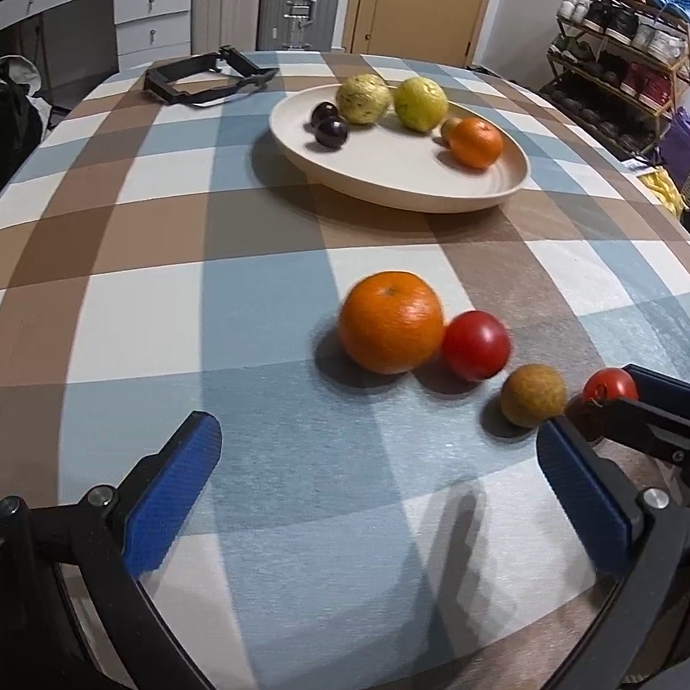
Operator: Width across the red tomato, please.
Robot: 0.034m
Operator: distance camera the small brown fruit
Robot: 0.158m
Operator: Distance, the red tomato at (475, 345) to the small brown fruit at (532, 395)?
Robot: 0.035m
